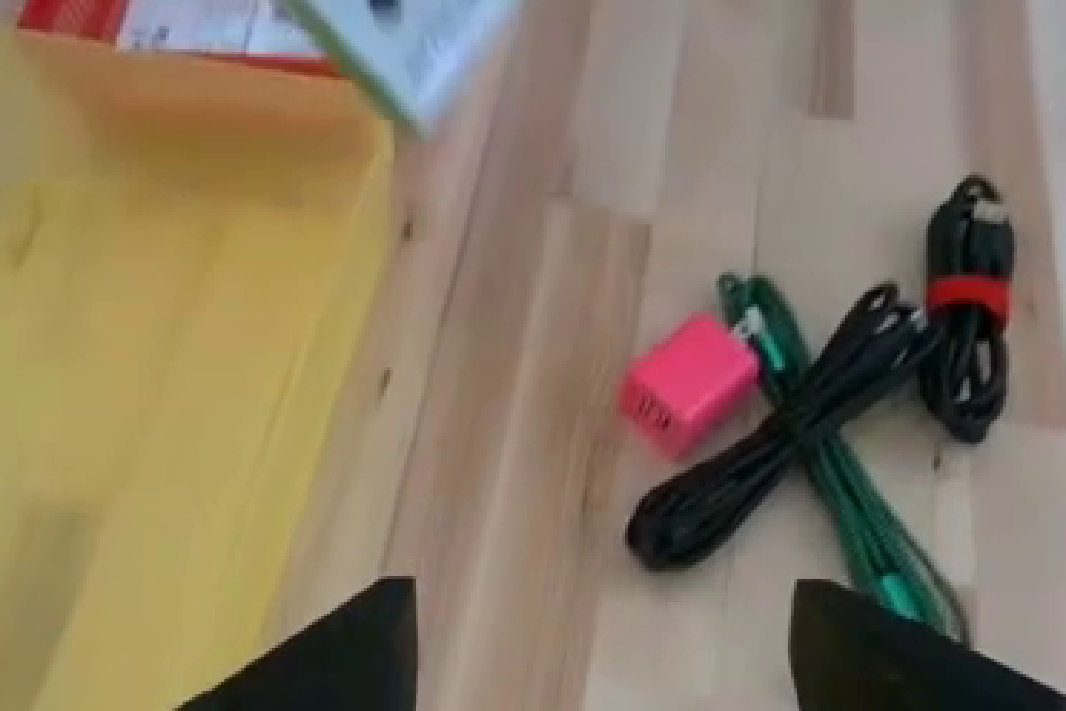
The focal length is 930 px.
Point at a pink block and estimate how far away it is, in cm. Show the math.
Pixel: (686, 382)
Opposite edges: (636, 428), (740, 338)
Size in the image = √((740 - 636)² + (428 - 338)²) = 138 px
Actual size ≈ 5.0 cm
Depth = focal length · actual size / size in the image = 930 · 5.0 / 138 = 33.7 cm
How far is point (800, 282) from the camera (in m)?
0.396
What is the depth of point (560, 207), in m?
0.408
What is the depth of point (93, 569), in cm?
32.2
